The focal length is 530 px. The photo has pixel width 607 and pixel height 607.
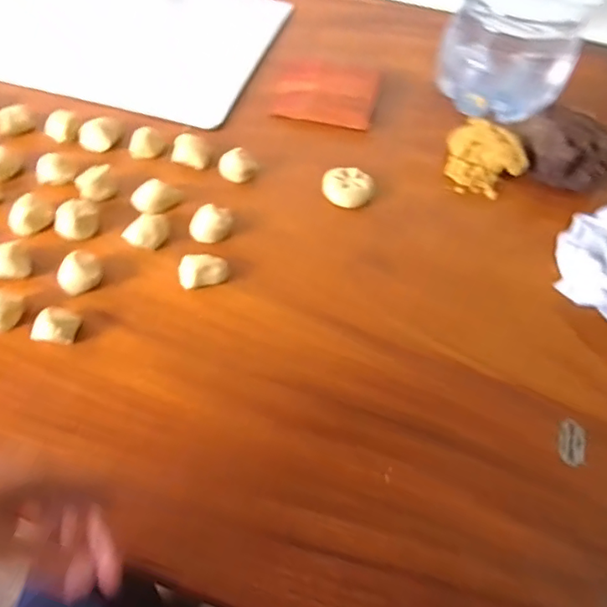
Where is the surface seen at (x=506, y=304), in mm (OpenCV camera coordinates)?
(212, 2, 574)

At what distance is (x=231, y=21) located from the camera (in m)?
0.954

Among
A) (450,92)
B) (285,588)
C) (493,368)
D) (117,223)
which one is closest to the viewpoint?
(285,588)

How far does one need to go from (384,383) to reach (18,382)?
1.105ft

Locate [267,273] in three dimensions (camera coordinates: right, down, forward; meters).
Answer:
(-0.039, -0.031, 0.573)

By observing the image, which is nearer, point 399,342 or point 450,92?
point 399,342

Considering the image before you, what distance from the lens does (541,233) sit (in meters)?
0.623

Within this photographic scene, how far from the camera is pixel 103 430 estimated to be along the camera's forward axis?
448 millimetres

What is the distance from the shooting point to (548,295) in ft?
1.887

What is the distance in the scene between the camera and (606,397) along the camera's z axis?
50.4 cm

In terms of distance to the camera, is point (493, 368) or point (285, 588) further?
point (493, 368)

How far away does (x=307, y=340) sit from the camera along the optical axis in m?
0.525

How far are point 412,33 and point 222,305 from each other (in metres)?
0.591

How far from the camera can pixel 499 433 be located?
479 mm

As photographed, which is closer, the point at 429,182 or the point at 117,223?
the point at 117,223

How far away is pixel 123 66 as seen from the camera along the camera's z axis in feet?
3.077

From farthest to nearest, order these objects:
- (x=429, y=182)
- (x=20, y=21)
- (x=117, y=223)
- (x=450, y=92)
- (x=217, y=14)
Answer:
(x=217, y=14)
(x=20, y=21)
(x=450, y=92)
(x=429, y=182)
(x=117, y=223)

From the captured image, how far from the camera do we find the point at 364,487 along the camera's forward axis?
0.438 m

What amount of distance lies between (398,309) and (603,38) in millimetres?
602

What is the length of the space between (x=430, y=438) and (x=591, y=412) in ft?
0.506

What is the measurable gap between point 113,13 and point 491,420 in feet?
2.941

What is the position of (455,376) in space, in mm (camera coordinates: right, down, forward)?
(146, 71, 519)

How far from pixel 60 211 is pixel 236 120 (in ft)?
0.864
